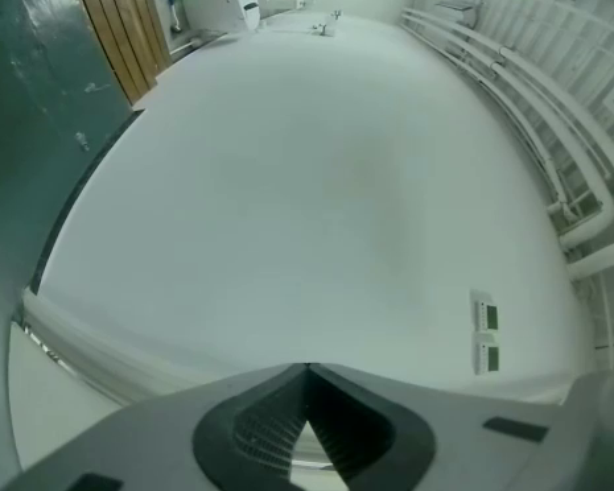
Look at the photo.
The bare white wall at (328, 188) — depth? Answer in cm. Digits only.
56.9
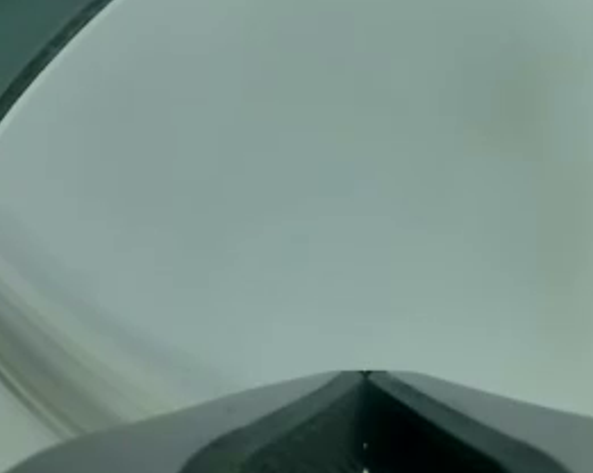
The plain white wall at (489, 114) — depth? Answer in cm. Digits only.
51.3
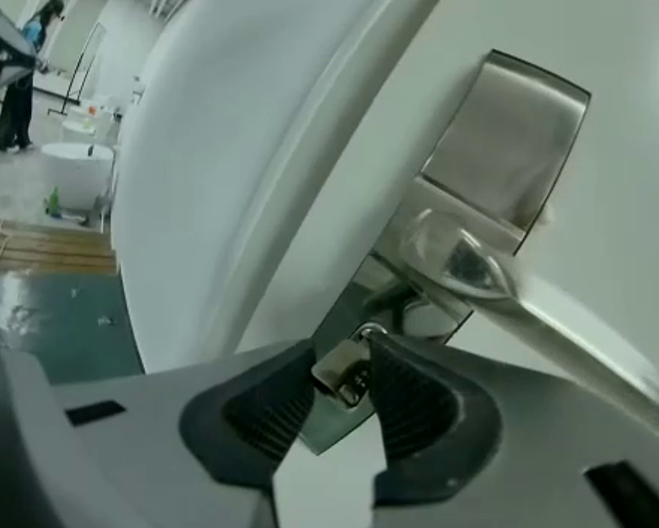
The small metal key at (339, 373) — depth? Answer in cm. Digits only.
11.1
